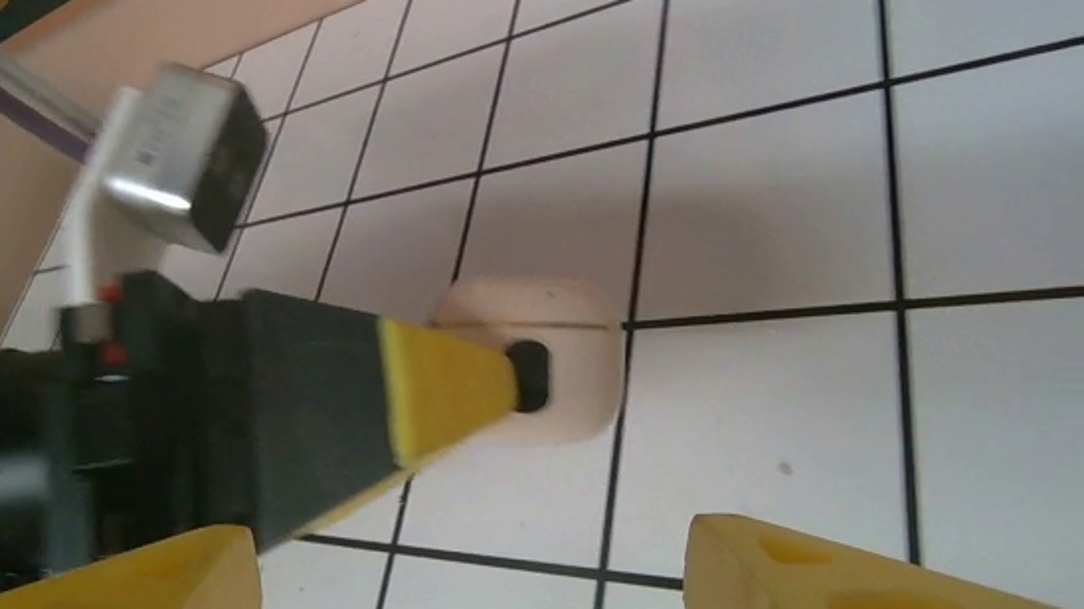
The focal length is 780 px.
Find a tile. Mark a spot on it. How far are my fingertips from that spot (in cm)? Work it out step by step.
Where the fingertips would meet: pixel (467, 563), depth ≈ 9.3 cm
Tile: pixel (760, 420), depth ≈ 27.7 cm
Ahead = object depth − fingertip depth = 27.7 − 9.3 = 18.4 cm
Right of the fingertips ≈ 10.8 cm
Down from the fingertips ≈ 1.7 cm
Total distance = √(ahead² + right² + down²) = √(18.4² + 10.8² + 1.7²) = 21.4 cm
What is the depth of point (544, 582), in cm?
29.4
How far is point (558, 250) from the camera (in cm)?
37.0
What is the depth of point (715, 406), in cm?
28.9
